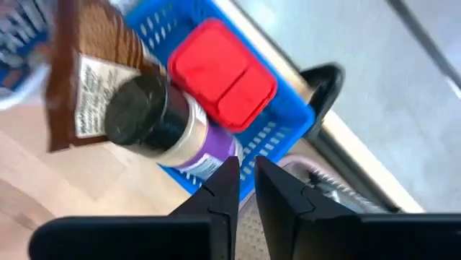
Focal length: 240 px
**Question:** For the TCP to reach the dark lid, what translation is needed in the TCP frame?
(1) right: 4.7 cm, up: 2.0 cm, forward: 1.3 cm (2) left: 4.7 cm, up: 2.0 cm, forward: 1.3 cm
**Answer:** (2) left: 4.7 cm, up: 2.0 cm, forward: 1.3 cm

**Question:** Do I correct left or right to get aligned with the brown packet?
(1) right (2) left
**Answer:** (2) left

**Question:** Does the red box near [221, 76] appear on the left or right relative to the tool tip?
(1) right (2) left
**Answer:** (2) left

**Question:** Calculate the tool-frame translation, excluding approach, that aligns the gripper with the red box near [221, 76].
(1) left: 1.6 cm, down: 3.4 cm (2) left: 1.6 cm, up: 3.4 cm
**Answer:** (2) left: 1.6 cm, up: 3.4 cm

